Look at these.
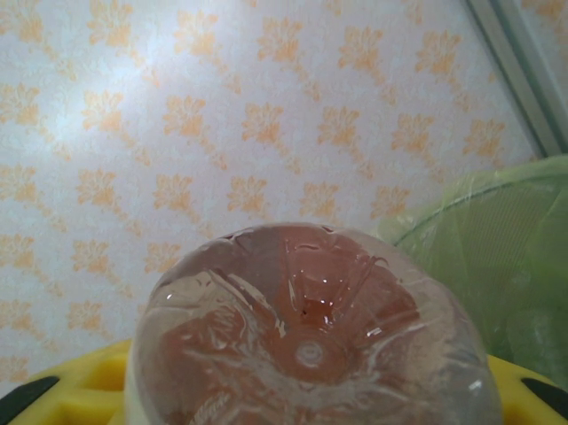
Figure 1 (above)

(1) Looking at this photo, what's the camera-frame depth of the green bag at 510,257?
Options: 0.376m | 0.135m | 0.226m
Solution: 0.376m
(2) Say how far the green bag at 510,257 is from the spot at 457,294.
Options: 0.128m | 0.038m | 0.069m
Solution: 0.069m
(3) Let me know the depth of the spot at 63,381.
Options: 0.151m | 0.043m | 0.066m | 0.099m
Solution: 0.066m
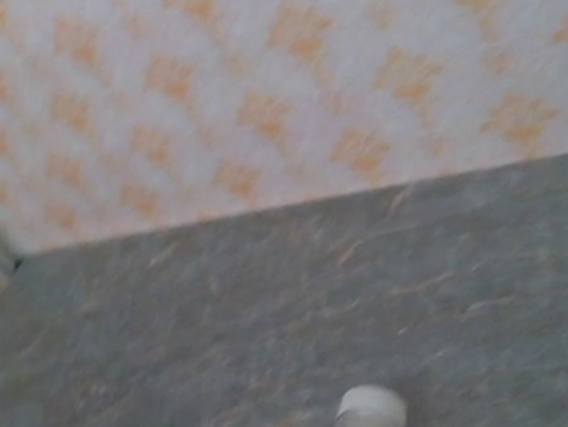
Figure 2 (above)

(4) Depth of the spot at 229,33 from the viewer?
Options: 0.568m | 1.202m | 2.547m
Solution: 0.568m
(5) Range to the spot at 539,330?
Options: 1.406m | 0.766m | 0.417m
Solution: 0.417m
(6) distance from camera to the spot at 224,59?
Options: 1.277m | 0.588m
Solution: 0.588m
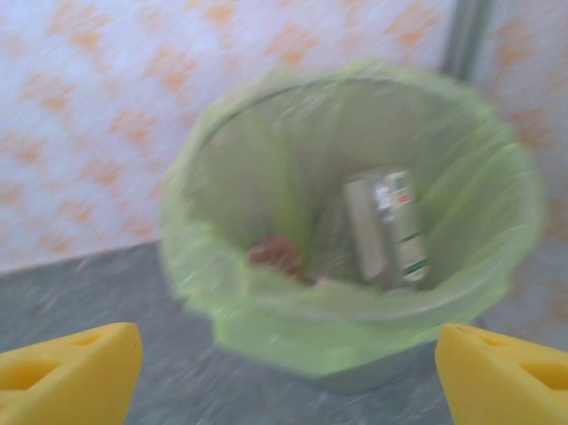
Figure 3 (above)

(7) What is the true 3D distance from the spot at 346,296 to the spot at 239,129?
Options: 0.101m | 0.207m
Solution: 0.207m
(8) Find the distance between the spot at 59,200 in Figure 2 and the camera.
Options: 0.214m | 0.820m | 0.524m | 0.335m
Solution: 0.820m
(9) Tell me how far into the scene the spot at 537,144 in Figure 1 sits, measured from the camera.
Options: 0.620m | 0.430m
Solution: 0.430m
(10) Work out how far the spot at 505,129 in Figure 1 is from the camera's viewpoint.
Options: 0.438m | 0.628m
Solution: 0.438m
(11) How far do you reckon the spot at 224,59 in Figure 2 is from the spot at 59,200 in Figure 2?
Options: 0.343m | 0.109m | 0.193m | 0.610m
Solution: 0.343m
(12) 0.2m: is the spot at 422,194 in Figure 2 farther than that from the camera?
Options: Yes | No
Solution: Yes
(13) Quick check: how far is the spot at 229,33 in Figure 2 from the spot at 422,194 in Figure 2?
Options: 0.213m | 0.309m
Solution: 0.213m
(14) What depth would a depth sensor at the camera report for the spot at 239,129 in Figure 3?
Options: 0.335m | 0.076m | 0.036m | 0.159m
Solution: 0.335m
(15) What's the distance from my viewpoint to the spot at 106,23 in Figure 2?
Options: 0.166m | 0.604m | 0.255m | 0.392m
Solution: 0.604m
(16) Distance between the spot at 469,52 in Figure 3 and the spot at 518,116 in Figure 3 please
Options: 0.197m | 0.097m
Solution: 0.097m
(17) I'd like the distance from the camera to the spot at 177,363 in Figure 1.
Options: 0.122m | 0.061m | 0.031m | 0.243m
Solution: 0.061m
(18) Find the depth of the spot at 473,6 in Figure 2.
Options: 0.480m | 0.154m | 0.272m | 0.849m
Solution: 0.480m
